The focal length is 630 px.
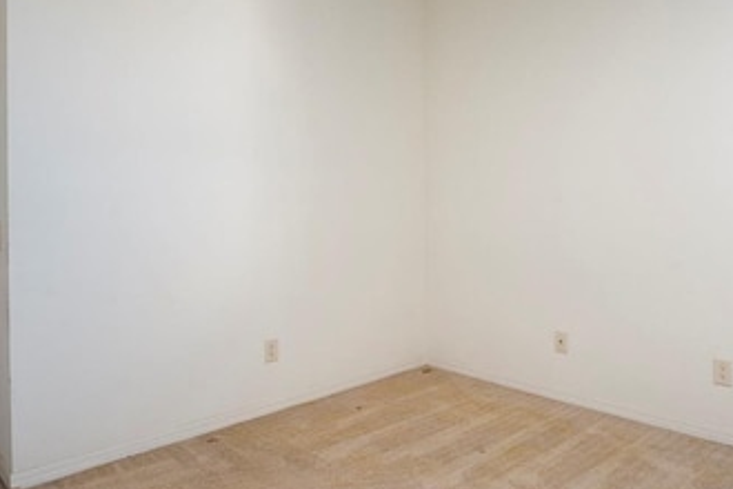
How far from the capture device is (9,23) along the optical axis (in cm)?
268

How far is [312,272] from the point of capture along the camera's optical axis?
3.80 meters

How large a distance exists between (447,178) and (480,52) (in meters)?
0.85

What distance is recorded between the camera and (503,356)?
3903 millimetres

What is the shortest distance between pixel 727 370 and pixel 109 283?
2.87 m

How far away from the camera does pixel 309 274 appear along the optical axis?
379 cm

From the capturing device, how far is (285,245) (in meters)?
3.66

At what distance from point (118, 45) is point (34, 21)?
0.34 meters

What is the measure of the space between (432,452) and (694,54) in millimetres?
2258

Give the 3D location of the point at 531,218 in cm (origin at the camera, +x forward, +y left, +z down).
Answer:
(366, -99, -16)

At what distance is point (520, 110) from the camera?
3652 millimetres

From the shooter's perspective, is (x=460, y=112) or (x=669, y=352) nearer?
(x=669, y=352)

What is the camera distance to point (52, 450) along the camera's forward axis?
2.91 m

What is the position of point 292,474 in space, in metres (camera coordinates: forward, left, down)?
(2.85, 0.30, 0.97)

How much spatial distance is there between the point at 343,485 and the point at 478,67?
2532 millimetres

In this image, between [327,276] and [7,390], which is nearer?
[7,390]

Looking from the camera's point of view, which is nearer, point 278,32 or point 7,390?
point 7,390

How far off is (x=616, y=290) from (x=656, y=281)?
0.23 metres

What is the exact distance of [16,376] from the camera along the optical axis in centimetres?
282

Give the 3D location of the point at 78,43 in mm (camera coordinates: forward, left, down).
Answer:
(2853, 1229, -882)

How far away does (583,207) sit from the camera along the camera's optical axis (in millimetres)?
3380
